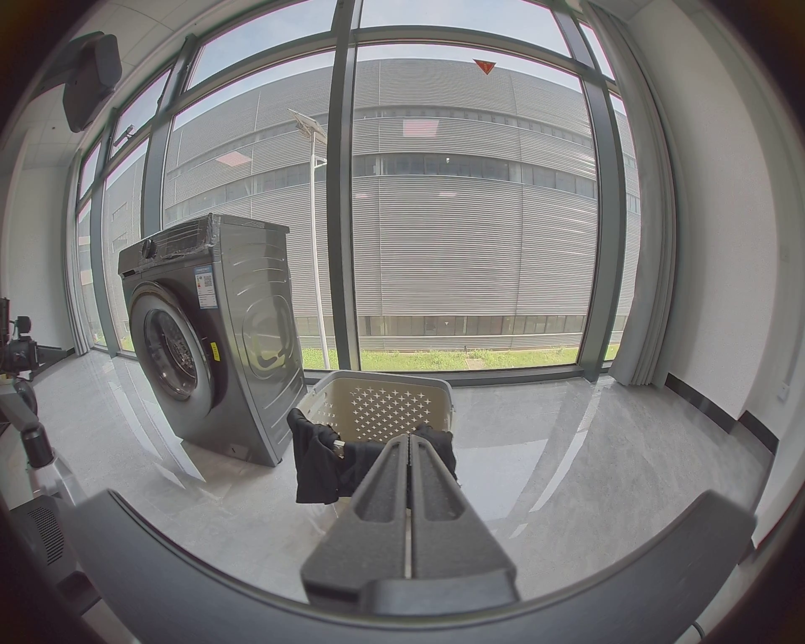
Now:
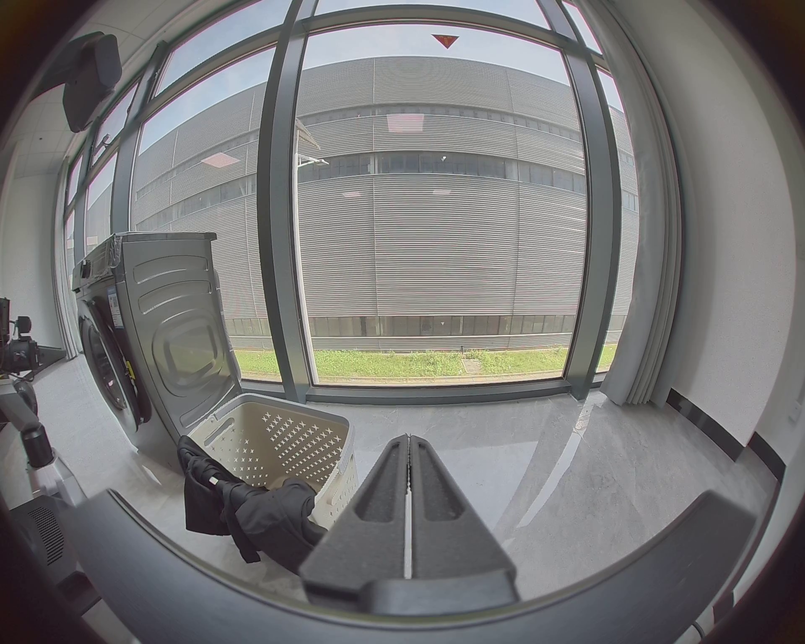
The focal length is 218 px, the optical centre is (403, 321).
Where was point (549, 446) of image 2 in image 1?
[571, 415]
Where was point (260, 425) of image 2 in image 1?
[347, 399]
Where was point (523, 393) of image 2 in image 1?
[544, 376]
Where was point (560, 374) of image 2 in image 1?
[573, 361]
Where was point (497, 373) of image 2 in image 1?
[522, 359]
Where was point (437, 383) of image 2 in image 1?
[472, 367]
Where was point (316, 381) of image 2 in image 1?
[363, 368]
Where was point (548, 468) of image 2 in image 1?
[574, 431]
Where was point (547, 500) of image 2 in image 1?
[578, 453]
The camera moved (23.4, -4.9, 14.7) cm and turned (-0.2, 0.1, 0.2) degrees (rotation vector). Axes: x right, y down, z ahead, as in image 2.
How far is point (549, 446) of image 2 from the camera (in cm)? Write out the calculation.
Same point in image 1: (571, 415)
Lens distortion: too large to triangulate
Depth ≈ 70.1 cm
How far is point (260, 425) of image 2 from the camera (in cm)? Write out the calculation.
Same point in image 1: (347, 399)
Lens distortion: too large to triangulate
Depth ≈ 53.1 cm
